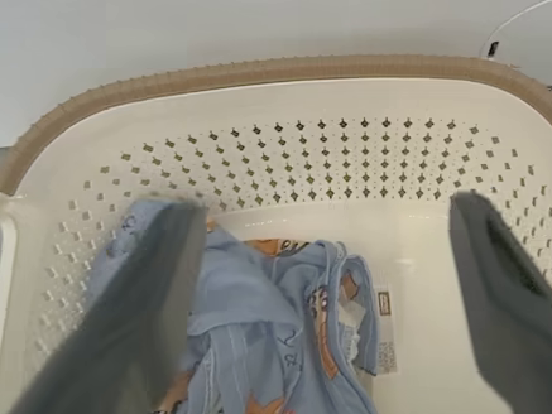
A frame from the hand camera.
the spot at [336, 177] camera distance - 369 millimetres
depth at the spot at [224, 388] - 340 millimetres
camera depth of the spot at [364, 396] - 342 millimetres
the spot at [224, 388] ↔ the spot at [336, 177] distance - 130 millimetres
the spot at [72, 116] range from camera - 297 millimetres
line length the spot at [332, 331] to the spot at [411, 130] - 118 millimetres
